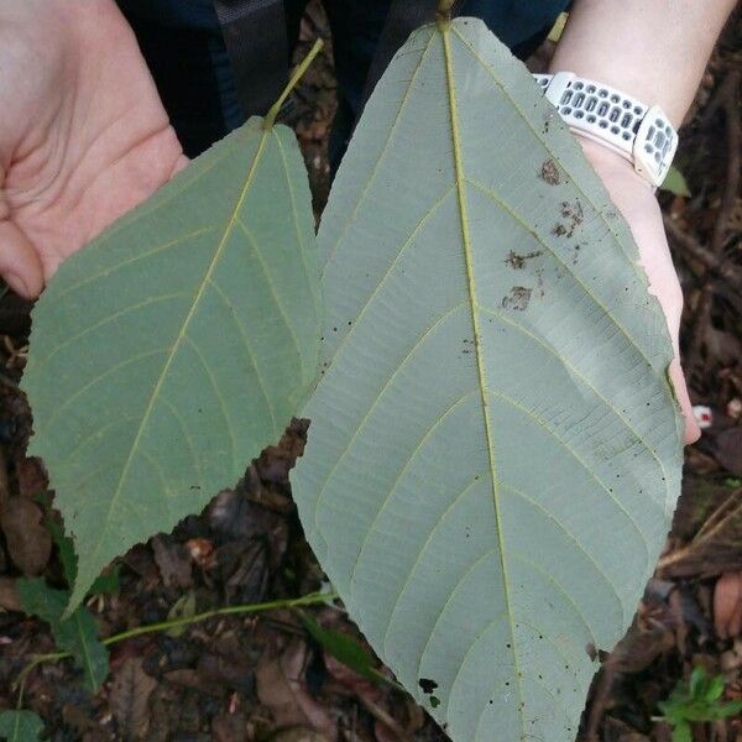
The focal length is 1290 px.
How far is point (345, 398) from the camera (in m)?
0.429
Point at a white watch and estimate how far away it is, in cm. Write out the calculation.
Position in the image: (615, 121)
Opposite edges: (534, 74), (672, 158)
Size in the image = sqrt((672 - 534)^2 + (158 - 74)^2) = 162 px
Physical size: about 7.5 cm
Distance = focal length * physical size / size in the image = 1290 * 7.5 / 162 = 59.7 cm
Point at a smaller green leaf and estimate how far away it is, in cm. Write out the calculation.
Position in the image: (67, 628)
Opposite edges: (26, 579), (105, 677)
Size in the image = sqrt((105 - 26)^2 + (677 - 579)^2) = 126 px
Physical size: about 6.9 cm
Distance = focal length * physical size / size in the image = 1290 * 6.9 / 126 = 70.6 cm
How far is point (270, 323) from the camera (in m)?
0.422
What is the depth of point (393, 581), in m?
0.428
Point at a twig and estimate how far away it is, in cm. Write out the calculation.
Position in the image: (188, 622)
Opposite edges: (22, 669), (334, 592)
Size in the image = sqrt((334 - 22)^2 + (669 - 592)^2) = 321 px
Physical size: about 19.1 cm
Distance = focal length * physical size / size in the image = 1290 * 19.1 / 321 = 76.8 cm
